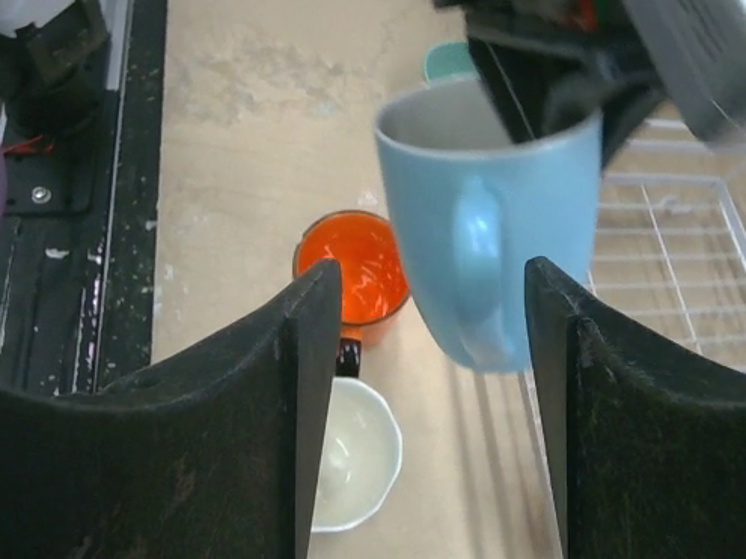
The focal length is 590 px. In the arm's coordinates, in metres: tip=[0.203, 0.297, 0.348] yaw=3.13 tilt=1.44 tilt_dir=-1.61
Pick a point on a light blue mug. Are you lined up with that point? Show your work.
Light blue mug: at (481, 204)
Going straight down, the gripper lands at: (328, 462)
Offset right in the image ≈ 0.019 m
Offset up in the image ≈ 0.030 m
Image right, in the arm's axes = (cos(yaw), sin(yaw)) = (cos(3.13), sin(3.13)) = (-1.000, 0.012)
Image up, in the arm's axes = (-sin(yaw), cos(yaw)) = (-0.012, -1.000)
Move = offset right × image right + offset up × image up = 0.019 × (-1.000, 0.012) + 0.030 × (-0.012, -1.000) = (-0.019, -0.030) m
New position = tip + move = (0.203, 0.297) + (-0.019, -0.030) = (0.184, 0.267) m
Distance to move = √((-0.019)² + (-0.030)²) = 0.036 m
Lined up (within 0.02 m)? 0.036 ≥ 0.02, so no
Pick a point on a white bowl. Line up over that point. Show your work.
White bowl: at (360, 461)
Going straight down, the gripper lands at: (328, 462)
Offset right in the image ≈ 0.019 m
Offset up in the image ≈ -0.005 m
Image right, in the arm's axes = (cos(yaw), sin(yaw)) = (cos(3.13), sin(3.13)) = (-1.000, 0.012)
Image up, in the arm's axes = (-sin(yaw), cos(yaw)) = (-0.012, -1.000)
Move = offset right × image right + offset up × image up = 0.019 × (-1.000, 0.012) + (-0.005) × (-0.012, -1.000) = (-0.019, 0.005) m
New position = tip + move = (0.203, 0.297) + (-0.019, 0.005) = (0.184, 0.302) m
Distance to move = √((-0.019)² + 0.005²) = 0.01965 m
Lined up to begin with (within 0.02 m)? 0.01965 < 0.02, so yes
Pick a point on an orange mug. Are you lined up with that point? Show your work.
Orange mug: at (357, 238)
Going straight down, the gripper lands at: (328, 462)
Offset right in the image ≈ 0.003 m
Offset up in the image ≈ 0.154 m
Image right, in the arm's axes = (cos(yaw), sin(yaw)) = (cos(3.13), sin(3.13)) = (-1.000, 0.012)
Image up, in the arm's axes = (-sin(yaw), cos(yaw)) = (-0.012, -1.000)
Move = offset right × image right + offset up × image up = 0.003 × (-1.000, 0.012) + 0.154 × (-0.012, -1.000) = (-0.005, -0.154) m
New position = tip + move = (0.203, 0.297) + (-0.005, -0.154) = (0.198, 0.143) m
Distance to move = √((-0.005)² + (-0.154)²) = 0.154 m
Lined up (within 0.02 m)? 0.154 ≥ 0.02, so no
